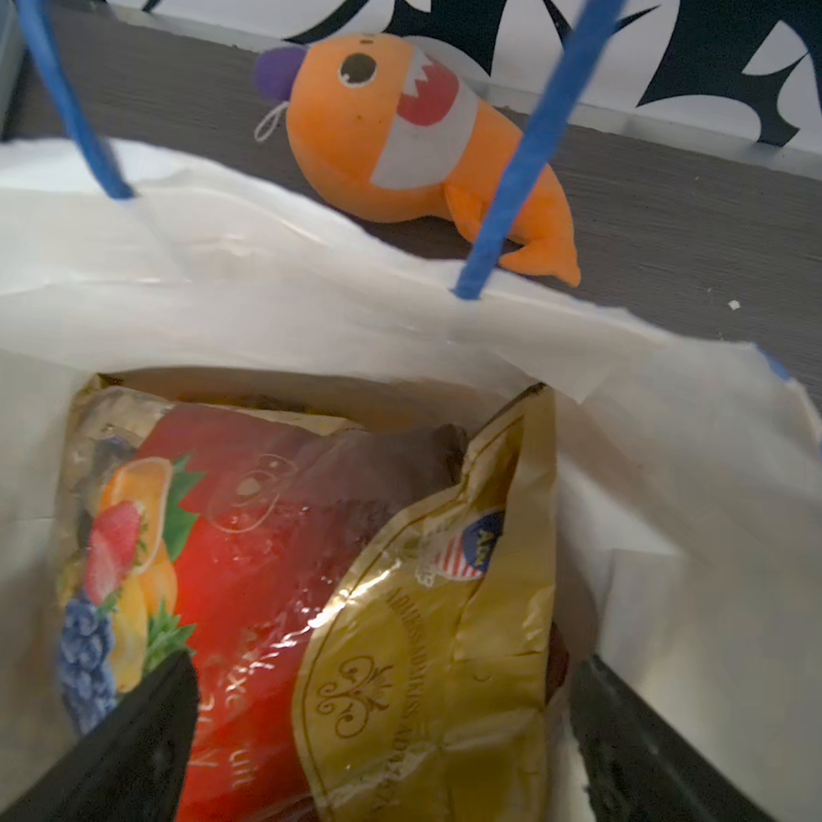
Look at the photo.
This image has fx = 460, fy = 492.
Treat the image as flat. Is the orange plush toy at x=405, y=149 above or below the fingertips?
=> Above.
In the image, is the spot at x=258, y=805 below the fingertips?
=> Yes.
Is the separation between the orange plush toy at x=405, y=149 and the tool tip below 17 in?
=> Yes.
